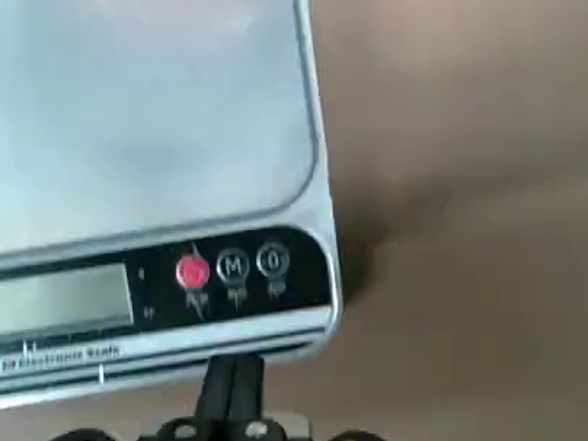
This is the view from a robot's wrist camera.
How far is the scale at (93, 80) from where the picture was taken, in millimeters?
~173 millimeters
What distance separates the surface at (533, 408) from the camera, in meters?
~0.254 meters
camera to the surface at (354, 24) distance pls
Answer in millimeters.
~219 millimeters
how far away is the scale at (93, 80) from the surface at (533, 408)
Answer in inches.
~8.8 inches
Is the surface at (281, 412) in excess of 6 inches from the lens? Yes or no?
Yes
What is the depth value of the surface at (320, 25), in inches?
~8.6 inches
